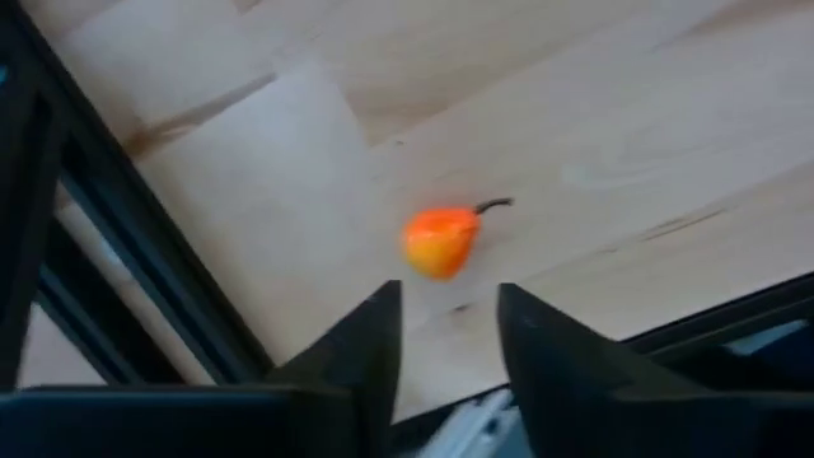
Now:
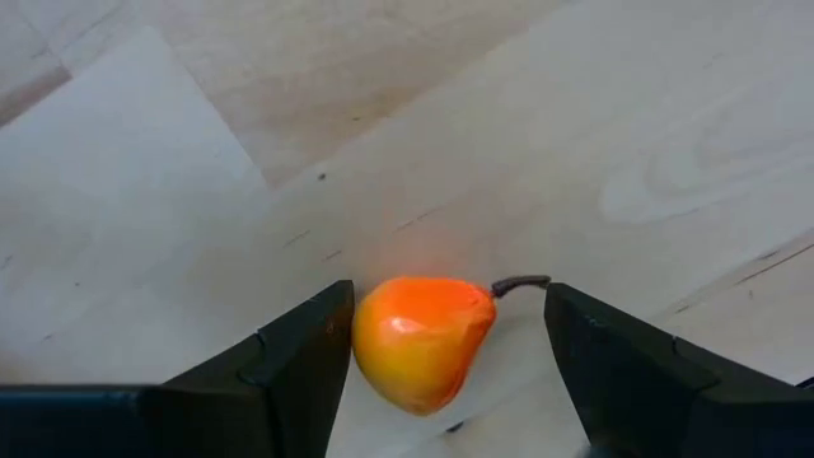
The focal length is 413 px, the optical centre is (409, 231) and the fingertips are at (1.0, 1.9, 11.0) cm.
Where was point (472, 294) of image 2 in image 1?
[464, 214]
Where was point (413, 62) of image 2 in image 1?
[460, 83]
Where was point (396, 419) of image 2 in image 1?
[421, 282]
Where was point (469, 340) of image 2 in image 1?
[462, 237]
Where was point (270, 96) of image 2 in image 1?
[378, 96]
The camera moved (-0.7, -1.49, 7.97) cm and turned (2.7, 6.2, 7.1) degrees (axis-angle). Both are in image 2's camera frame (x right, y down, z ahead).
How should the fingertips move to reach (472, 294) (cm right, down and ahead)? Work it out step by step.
Same point in image 1: (464, 214)
Lens distortion: small
With the camera's turn undone = (464, 214) rotated by (-2.7, -6.2, -7.1) degrees = (418, 230)
Parallax in y = 230 − 294 = -64 px
Pixels from centre = 230 − 231 = -1 px
Depth = (focal length × move down − pixels from centre × move ahead) / parallax = (413 × (-1.49) − (-1) × 7.97) / (-64) = (-615.37 − (-7.97)) / (-64) = -607.4 / (-64) = 9.5 cm
Right of the camera = (x − centre x) × depth / focal length = (472 − 409) × 9.5 / 413 = 1.4 cm
Down from the camera = (y − centre y) × depth / focal length = (294 − 231) × 9.5 / 413 = 1.4 cm
Offset = (right, down, depth) − fingertips = (1.4, 1.4, 9.5) − (1.0, 1.9, 11.0) = (0.4, -0.5, -1.5) cm
Between the fingers? yes
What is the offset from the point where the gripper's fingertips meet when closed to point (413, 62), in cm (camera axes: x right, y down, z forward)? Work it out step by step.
Same point in image 1: (460, 83)
Lens distortion: small
With the camera's turn undone = (460, 83) rotated by (-2.7, -6.2, -7.1) degrees = (398, 103)
Parallax in y = 103 − 62 = 41 px
Pixels from centre = 103 − 231 = -128 px
Depth = (focal length × move down − pixels from centre × move ahead) / parallax = (413 × (-1.49) − (-128) × 7.97) / 41 = (-615.37 − (-1020.16)) / 41 = 404.79 / 41 = 9.9 cm
Right of the camera = (x − centre x) × depth / focal length = (413 − 409) × 9.9 / 413 = 0.1 cm
Down from the camera = (y − centre y) × depth / focal length = (62 − 231) × 9.9 / 413 = -4.1 cm
Offset = (right, down, depth) − fingertips = (0.1, -4.1, 9.9) − (1.0, 1.9, 11.0) = (-0.9, -6.0, -1.1) cm
Between the fingers? no
